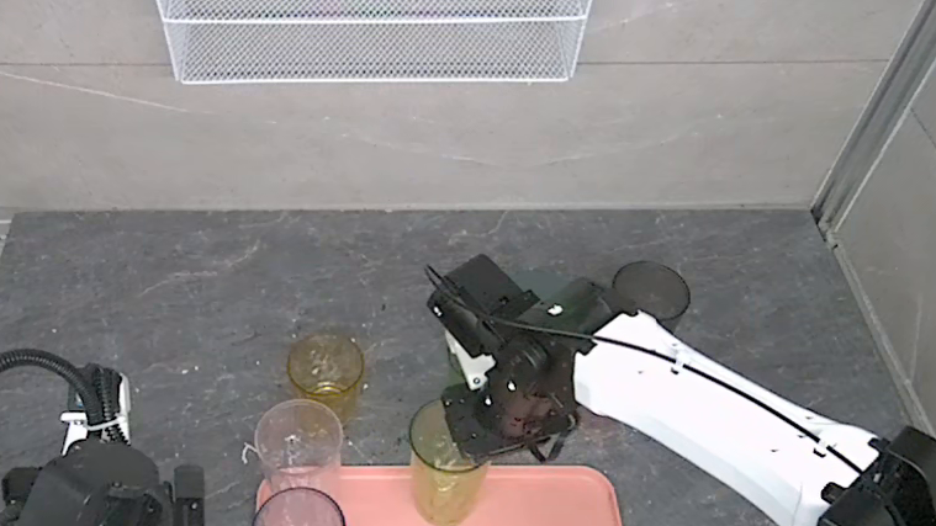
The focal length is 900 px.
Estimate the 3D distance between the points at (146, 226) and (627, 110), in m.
0.655
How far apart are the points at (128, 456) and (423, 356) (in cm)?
59.0
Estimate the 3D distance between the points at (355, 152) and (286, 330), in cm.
26.1
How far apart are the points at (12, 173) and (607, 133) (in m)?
0.799
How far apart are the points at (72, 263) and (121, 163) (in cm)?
14.9
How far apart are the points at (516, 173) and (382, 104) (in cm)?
21.1
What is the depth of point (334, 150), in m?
1.195
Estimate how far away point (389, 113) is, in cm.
115.7
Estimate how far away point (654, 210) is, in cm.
123.0
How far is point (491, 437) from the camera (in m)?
0.776
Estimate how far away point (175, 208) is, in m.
1.267
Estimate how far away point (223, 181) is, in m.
1.242
